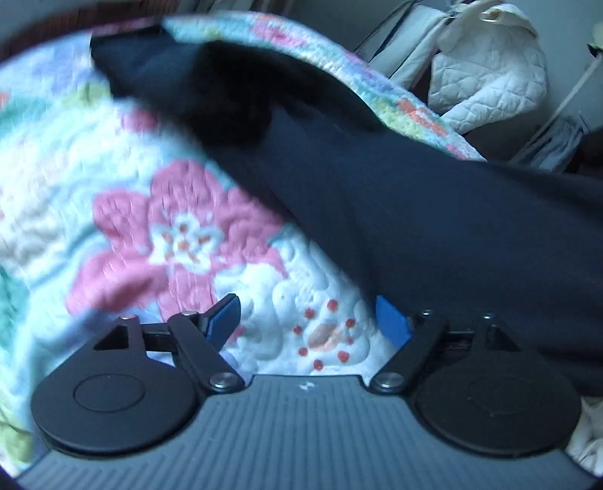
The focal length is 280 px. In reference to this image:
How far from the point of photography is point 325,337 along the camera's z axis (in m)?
0.196

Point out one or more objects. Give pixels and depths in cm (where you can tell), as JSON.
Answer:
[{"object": "floral quilt", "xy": [151, 211], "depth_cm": 18.8}, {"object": "white quilted jacket", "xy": [490, 64], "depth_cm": 75.2}, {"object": "dark navy garment", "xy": [415, 211]}]

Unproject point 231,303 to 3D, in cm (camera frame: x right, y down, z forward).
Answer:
(-3.4, 3.3, 12.7)

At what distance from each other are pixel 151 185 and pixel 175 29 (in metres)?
0.407

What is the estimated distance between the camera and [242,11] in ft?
2.471

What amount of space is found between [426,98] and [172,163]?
1073 mm

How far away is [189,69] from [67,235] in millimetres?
167

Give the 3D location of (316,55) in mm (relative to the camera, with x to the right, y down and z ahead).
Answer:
(28, -417, 564)

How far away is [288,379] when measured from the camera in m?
0.063

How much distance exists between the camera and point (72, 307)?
0.404 feet

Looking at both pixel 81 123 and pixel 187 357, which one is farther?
pixel 81 123

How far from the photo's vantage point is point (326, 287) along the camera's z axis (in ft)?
0.718

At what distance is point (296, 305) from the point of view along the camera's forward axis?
20.0 cm

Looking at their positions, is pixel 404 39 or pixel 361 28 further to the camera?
pixel 361 28

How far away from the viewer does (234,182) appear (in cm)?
23.7

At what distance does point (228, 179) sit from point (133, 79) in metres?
0.147

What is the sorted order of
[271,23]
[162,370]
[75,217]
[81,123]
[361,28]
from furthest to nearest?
[361,28] > [271,23] > [81,123] > [75,217] > [162,370]

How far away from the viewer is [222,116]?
24.0 cm
